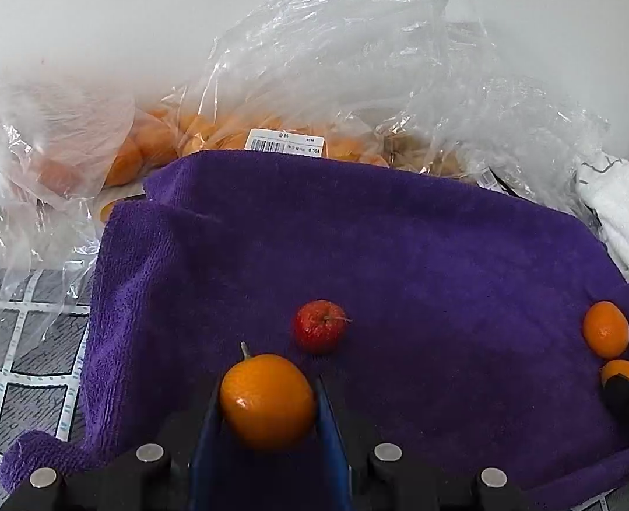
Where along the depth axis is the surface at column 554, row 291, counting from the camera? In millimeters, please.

226 millimeters

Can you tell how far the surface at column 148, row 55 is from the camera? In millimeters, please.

274 millimeters

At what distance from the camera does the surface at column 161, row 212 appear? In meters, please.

0.146 meters

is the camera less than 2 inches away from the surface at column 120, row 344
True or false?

false

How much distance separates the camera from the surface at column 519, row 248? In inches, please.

10.0 inches

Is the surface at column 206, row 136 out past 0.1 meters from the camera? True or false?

true

